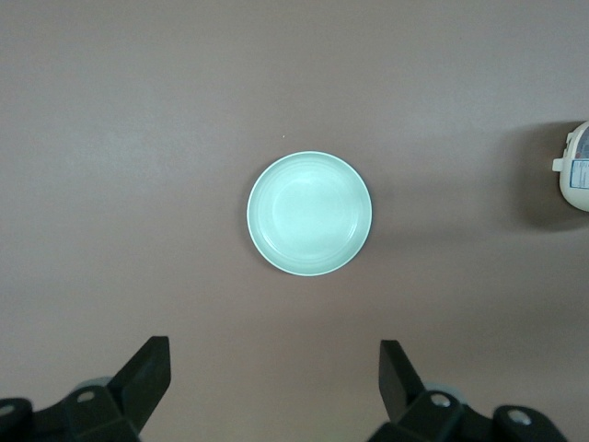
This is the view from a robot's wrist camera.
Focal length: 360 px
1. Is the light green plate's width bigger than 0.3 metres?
no
